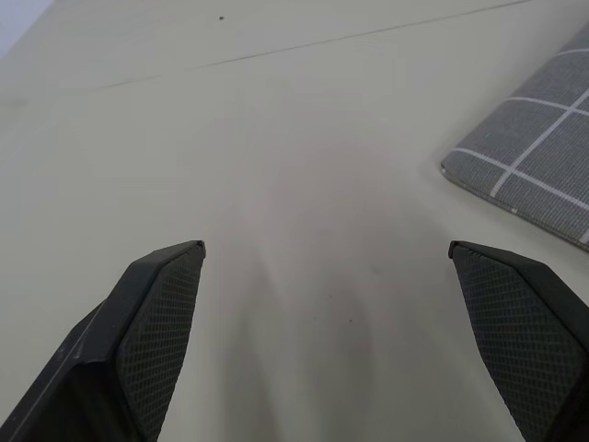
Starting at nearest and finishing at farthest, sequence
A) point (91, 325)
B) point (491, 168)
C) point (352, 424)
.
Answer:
1. point (91, 325)
2. point (352, 424)
3. point (491, 168)

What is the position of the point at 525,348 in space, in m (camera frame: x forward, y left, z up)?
(0.069, -0.044, -0.024)

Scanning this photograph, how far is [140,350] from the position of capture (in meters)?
0.063

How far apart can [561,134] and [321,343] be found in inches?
4.93

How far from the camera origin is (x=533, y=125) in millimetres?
148

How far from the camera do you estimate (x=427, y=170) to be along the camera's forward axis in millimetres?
156

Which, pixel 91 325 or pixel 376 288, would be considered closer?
pixel 91 325

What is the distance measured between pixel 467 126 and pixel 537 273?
11.5cm

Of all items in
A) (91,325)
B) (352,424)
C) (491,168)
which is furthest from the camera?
(491,168)

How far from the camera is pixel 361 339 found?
0.392 ft

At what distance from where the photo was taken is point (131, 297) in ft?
0.213

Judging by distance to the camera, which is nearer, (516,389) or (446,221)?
(516,389)

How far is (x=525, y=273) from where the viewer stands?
0.073m

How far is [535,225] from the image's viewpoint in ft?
0.418

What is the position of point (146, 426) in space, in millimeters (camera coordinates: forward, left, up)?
(64, 26, -36)

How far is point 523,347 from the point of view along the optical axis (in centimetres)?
6.9

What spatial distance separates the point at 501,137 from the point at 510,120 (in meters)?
0.014

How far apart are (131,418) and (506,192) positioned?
13.3 centimetres

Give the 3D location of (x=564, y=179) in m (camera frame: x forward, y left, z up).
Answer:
(0.130, -0.098, 0.016)

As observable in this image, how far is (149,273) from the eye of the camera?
2.79 inches

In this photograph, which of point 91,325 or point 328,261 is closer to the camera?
point 91,325

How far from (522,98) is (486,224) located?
69 millimetres
